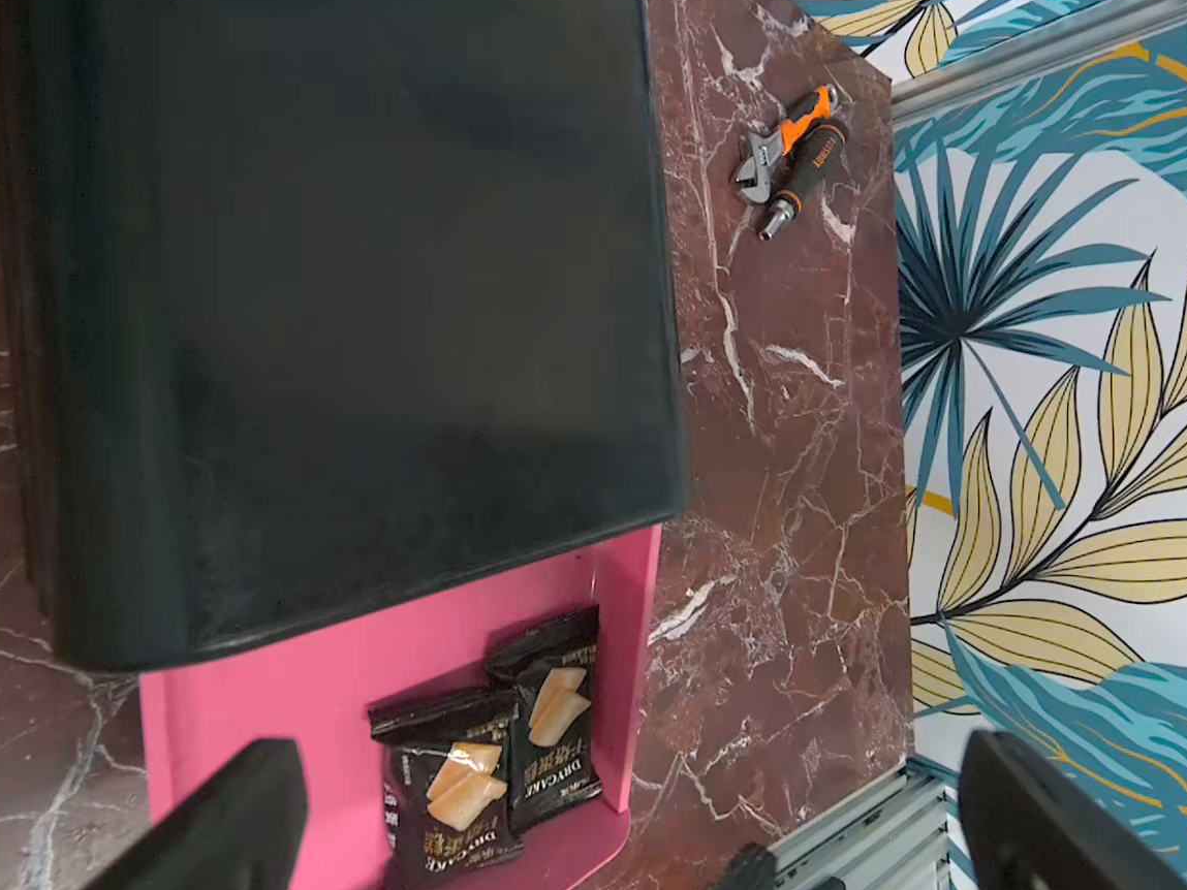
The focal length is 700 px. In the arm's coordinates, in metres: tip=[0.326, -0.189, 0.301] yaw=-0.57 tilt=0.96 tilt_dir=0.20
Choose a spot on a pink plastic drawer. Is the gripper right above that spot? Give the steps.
Pink plastic drawer: pixel (298, 689)
Where the gripper would land: (326, 640)
Offset right in the image ≈ 0.019 m (measured parallel to the ground, though from here the point appears left of the landing spot)
Offset up in the image ≈ -0.026 m
Image right, in the arm's axes = (cos(yaw), sin(yaw)) = (cos(-0.57), sin(-0.57)) = (0.842, -0.540)
Image up, in the arm's axes = (-sin(yaw), cos(yaw)) = (0.540, 0.842)
Move = offset right × image right + offset up × image up = 0.019 × (0.842, -0.540) + (-0.026) × (0.540, 0.842) = (0.002, -0.032) m
Target = tip + move = (0.326, -0.189) + (0.002, -0.032) = (0.328, -0.221) m
Distance to move = √(0.002² + (-0.032)²) = 0.032 m
Lined up (within 0.02 m)? 0.032 ≥ 0.02, so no
